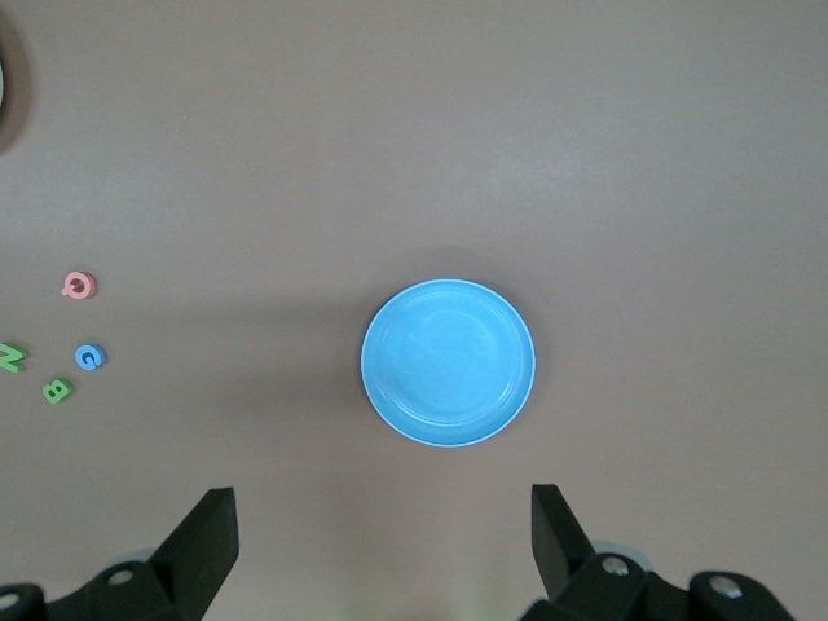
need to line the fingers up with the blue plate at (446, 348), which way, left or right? right
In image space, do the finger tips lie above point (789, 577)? yes
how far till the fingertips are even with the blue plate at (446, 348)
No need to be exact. ~17 in
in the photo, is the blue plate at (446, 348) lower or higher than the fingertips higher
